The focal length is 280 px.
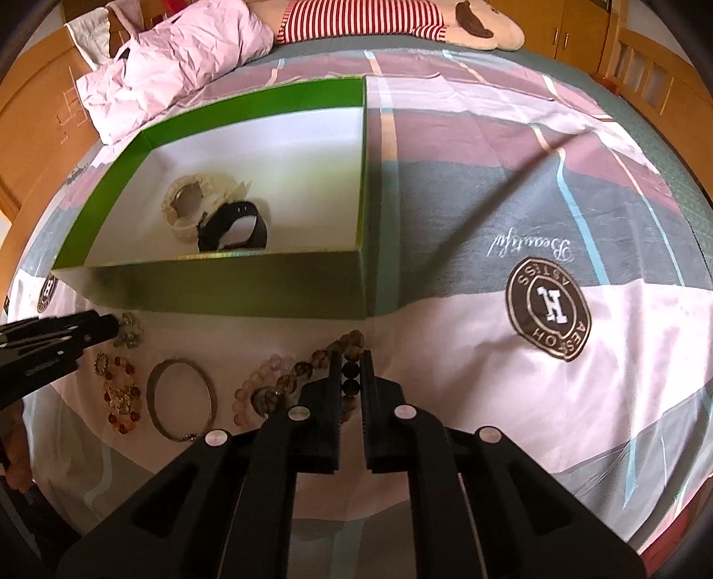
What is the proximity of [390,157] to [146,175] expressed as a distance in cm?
29.3

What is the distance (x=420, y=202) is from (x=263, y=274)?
145mm

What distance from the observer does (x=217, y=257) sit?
11.0 centimetres

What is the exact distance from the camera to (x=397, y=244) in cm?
19.2

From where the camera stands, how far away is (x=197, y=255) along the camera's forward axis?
4.38 inches

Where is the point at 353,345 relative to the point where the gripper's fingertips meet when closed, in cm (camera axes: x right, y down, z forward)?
(-0.1, -0.8, 1.1)

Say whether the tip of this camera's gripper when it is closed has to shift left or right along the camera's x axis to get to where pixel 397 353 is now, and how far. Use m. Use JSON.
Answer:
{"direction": "right", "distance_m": 0.025}

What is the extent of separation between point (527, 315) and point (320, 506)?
176mm

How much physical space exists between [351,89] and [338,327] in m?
0.216

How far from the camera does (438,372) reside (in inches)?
5.87

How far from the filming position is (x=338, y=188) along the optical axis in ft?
0.733

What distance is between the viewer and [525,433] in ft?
0.401

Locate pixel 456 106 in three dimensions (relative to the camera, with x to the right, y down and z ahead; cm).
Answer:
(14.2, -25.1, 29.4)

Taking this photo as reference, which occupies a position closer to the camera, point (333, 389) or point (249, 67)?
point (333, 389)

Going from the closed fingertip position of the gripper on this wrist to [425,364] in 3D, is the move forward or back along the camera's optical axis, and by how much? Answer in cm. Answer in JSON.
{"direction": "forward", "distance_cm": 2.3}

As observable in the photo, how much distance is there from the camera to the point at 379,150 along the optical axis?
0.812 ft

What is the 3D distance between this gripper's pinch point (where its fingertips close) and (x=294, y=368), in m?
0.043

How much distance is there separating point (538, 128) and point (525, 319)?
309 millimetres

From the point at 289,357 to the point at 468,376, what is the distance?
0.107 m

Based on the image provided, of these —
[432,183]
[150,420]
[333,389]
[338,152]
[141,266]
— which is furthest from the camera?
[338,152]

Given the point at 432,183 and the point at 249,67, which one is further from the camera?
the point at 249,67

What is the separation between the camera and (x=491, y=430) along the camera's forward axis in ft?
0.217

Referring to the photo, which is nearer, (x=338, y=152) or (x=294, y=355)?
(x=294, y=355)

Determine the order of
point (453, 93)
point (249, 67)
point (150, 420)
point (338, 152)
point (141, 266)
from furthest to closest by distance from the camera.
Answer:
point (249, 67)
point (453, 93)
point (338, 152)
point (150, 420)
point (141, 266)

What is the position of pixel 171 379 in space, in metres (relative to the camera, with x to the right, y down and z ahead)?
(-0.128, 0.063, 0.156)

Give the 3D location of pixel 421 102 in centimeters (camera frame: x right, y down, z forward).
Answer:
(9.4, -25.4, 30.1)

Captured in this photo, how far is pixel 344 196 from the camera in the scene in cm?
21.8
